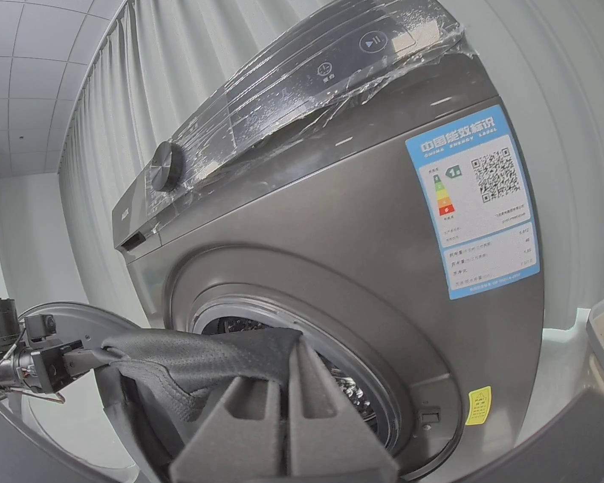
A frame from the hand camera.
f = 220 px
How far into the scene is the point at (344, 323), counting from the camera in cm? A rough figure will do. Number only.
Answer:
20
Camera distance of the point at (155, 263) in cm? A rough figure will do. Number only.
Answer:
31
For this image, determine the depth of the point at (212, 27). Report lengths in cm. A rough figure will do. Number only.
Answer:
69
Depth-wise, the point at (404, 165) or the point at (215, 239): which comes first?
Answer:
point at (404, 165)
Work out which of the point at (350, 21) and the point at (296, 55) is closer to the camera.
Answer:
point at (350, 21)
